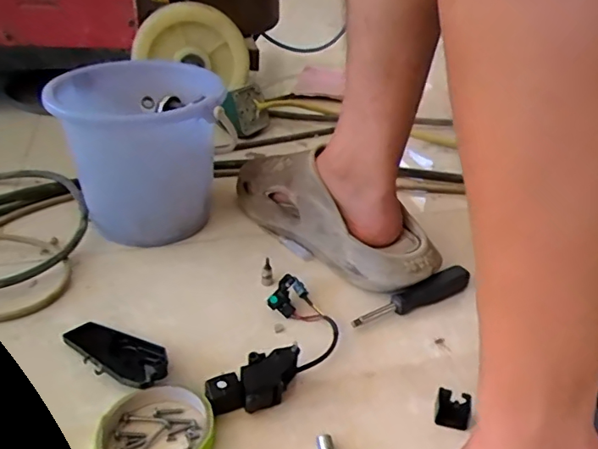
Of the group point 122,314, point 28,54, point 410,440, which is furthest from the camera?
point 28,54

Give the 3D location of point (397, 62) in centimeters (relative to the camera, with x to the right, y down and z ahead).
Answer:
(8.7, -14.3, 46.2)

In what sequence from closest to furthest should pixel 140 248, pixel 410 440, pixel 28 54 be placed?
1. pixel 410 440
2. pixel 140 248
3. pixel 28 54

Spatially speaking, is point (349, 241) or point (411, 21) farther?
point (349, 241)

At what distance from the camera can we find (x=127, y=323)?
0.50 metres

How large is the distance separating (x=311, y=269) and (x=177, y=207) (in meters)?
0.18

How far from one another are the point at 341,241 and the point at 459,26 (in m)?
0.39

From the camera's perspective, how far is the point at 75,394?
0.44m

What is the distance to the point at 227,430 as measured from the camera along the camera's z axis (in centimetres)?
41.2

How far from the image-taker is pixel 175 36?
0.85m

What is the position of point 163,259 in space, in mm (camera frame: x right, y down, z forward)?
(-155, 40, 598)

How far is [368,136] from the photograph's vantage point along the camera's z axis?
20.61 inches

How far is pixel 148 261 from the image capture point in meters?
0.59

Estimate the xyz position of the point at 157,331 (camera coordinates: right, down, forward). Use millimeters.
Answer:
(-133, 101, 495)

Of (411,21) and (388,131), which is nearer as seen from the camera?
(411,21)

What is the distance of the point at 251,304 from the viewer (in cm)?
54.3

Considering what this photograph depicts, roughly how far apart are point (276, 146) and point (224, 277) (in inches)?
13.55

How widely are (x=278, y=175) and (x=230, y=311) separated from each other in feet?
0.57

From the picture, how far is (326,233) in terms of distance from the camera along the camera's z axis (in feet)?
1.90

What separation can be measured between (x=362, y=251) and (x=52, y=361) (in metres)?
0.31

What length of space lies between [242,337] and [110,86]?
1.122ft

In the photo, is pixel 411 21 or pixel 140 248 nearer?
pixel 411 21

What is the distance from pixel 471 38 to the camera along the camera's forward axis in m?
0.19
